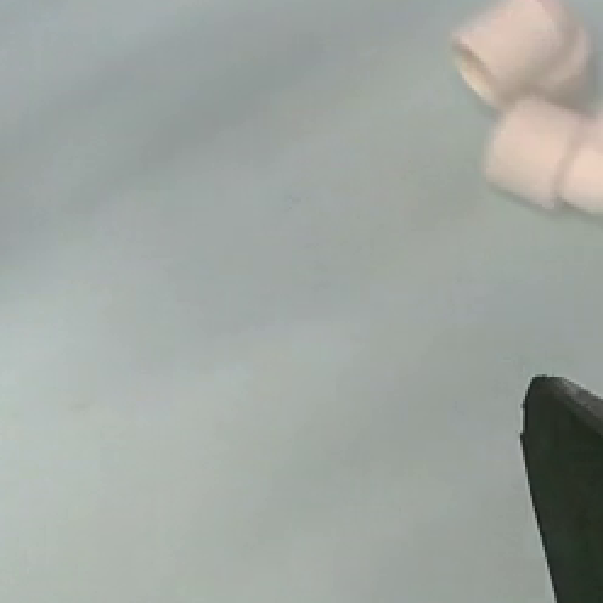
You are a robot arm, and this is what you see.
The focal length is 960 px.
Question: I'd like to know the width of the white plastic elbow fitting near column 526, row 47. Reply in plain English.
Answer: Somewhere near 4.3 centimeters.

